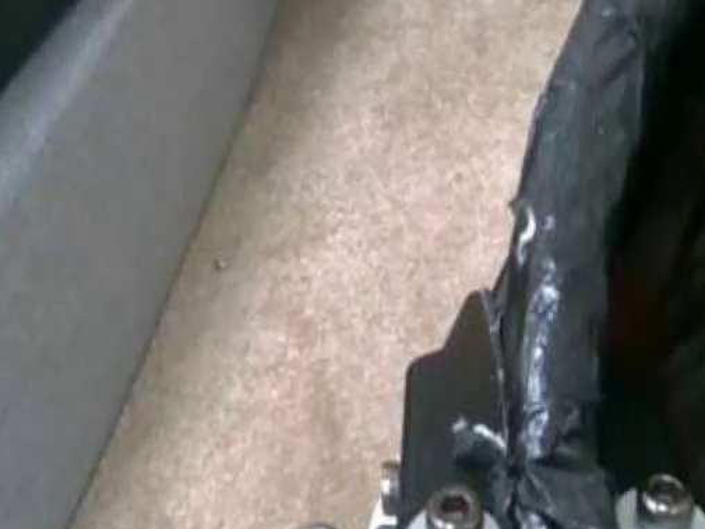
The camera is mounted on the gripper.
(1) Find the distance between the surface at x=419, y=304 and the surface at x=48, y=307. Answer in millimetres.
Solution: approx. 249 mm
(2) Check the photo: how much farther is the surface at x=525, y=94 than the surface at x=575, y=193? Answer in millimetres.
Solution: approx. 488 mm
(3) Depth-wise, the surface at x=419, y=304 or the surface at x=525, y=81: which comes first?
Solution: the surface at x=419, y=304
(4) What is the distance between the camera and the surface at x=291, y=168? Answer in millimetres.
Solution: approx. 629 mm
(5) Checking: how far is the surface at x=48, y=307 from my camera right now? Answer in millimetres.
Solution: approx. 442 mm
